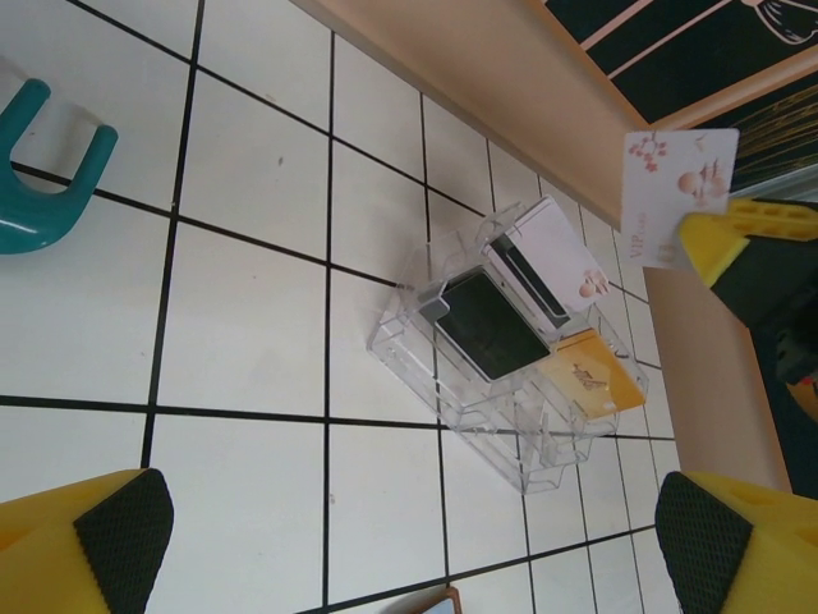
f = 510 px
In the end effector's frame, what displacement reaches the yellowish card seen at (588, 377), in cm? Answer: The gripper should go 13.6 centimeters to the right, 14.5 centimeters down and 25.4 centimeters forward.
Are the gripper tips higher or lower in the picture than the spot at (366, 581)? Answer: In the picture, the gripper tips appear higher than the spot at (366, 581).
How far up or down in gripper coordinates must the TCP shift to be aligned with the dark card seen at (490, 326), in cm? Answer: The up/down move of the end effector in its own frame that lines it up with the dark card seen at (490, 326) is 9.0 centimeters down.
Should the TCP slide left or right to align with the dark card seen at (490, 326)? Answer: It's right for the dark card seen at (490, 326).
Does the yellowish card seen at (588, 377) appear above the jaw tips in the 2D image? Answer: Yes.
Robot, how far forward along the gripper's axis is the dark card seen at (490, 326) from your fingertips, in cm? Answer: About 23.3 centimeters along the axis.
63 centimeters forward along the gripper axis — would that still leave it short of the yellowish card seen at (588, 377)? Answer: No.
